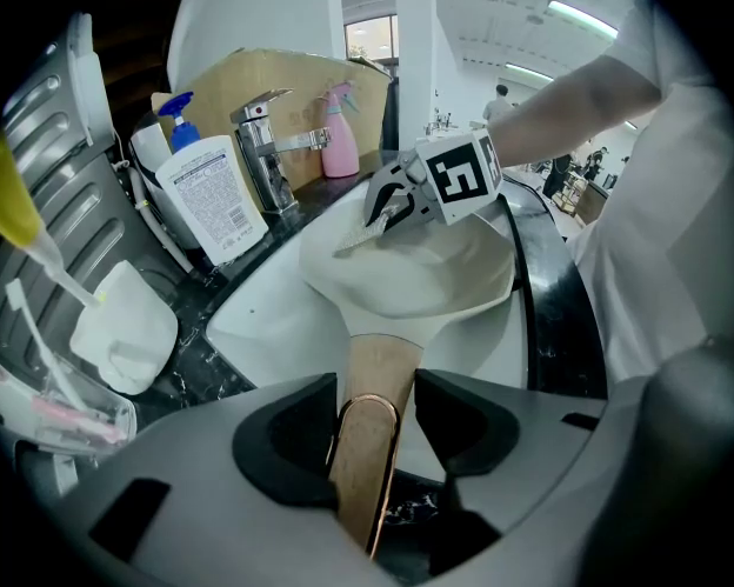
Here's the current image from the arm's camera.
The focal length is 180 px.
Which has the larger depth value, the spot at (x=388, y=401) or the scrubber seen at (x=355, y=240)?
scrubber seen at (x=355, y=240)
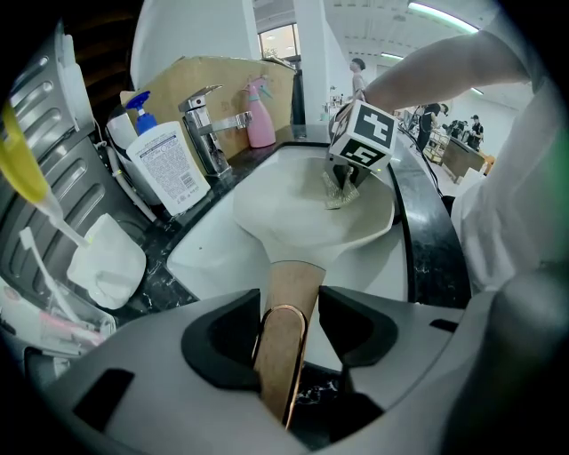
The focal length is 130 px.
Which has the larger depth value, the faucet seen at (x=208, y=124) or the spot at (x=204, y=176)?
spot at (x=204, y=176)
